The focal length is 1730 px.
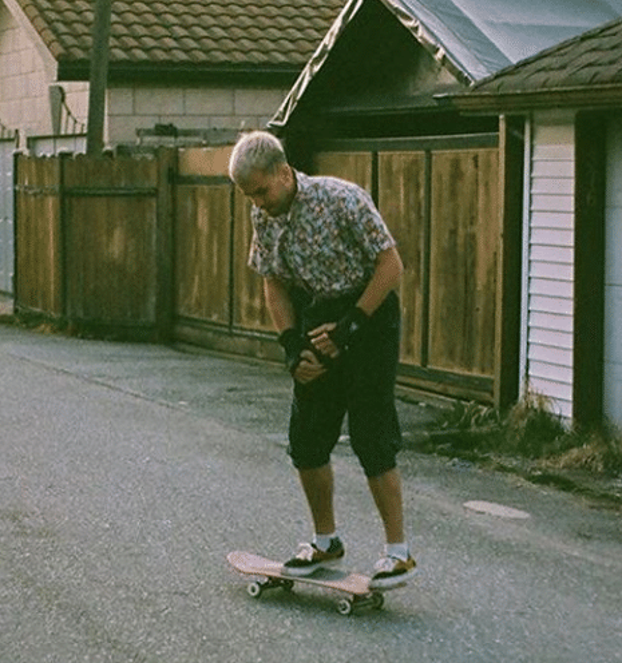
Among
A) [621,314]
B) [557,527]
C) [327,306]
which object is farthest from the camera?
[621,314]

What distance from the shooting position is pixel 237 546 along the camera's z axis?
7439 mm

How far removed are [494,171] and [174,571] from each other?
5339 mm

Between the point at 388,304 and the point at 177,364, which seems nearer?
the point at 388,304

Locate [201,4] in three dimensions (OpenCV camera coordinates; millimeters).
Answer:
(-1312, -3912, 20576)

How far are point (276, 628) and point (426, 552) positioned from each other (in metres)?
1.47

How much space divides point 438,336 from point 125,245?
227 inches

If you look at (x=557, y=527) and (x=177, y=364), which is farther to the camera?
(x=177, y=364)

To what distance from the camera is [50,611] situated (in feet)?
20.2

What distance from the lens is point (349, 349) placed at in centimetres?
620

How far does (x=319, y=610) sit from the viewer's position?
632cm

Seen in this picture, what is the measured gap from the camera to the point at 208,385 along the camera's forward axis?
13.4 metres

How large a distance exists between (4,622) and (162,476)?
3.19m

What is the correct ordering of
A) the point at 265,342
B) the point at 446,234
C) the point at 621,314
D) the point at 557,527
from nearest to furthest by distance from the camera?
the point at 557,527 < the point at 621,314 < the point at 446,234 < the point at 265,342

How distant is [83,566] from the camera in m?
6.92

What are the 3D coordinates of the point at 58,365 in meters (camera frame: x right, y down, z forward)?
(-2.14, 0.29, 14.58)

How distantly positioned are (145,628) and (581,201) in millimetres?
5174

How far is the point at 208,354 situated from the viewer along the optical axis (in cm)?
1586

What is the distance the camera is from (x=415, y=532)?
7.87 m

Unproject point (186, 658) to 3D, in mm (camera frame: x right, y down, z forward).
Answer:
(-402, 1057, 5604)

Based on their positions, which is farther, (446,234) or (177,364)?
(177,364)

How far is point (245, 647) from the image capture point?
5774 millimetres

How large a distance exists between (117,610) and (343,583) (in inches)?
32.2
